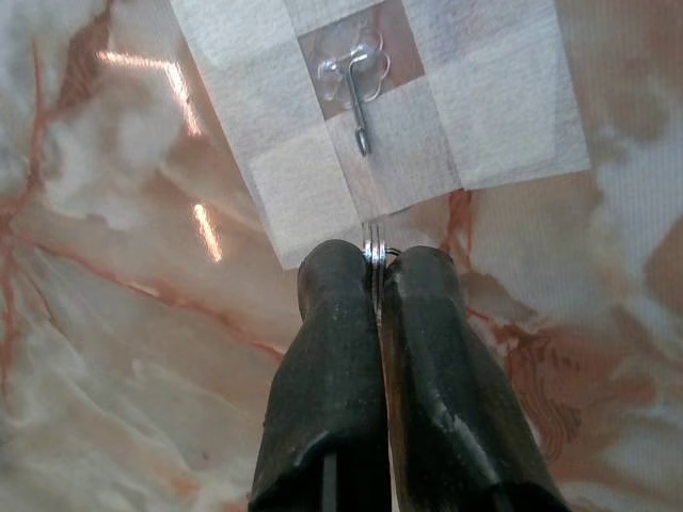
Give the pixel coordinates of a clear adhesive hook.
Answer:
(356, 90)

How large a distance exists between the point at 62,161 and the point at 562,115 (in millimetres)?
184

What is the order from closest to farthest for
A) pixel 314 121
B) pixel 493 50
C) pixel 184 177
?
1. pixel 493 50
2. pixel 314 121
3. pixel 184 177

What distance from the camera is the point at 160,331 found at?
0.201 m

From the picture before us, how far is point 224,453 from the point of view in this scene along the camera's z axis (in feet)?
0.751

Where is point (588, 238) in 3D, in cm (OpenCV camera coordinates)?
(7.7, -0.6, 13.5)

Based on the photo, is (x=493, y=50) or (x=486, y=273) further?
(x=486, y=273)

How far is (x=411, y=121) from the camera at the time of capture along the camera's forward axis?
5.24 inches

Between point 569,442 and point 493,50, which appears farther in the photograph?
point 569,442

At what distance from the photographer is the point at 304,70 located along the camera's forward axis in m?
0.135

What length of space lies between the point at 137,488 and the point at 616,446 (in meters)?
0.260

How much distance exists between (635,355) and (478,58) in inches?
4.48

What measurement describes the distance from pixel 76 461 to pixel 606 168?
1.045 ft

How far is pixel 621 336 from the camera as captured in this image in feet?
0.486

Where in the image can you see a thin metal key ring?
(375, 254)

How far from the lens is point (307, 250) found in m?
0.162

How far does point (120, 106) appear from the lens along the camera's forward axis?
0.519 ft

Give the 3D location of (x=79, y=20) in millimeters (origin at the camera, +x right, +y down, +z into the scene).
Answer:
(-91, -81, 149)

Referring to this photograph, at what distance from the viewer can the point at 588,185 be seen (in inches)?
5.06
